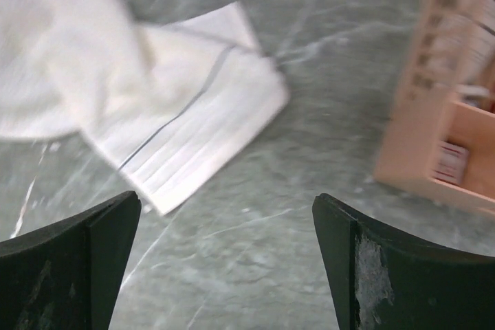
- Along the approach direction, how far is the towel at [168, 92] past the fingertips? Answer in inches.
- It's 6.5 inches.
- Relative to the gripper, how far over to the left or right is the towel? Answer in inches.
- For the towel: 2.5 inches left.
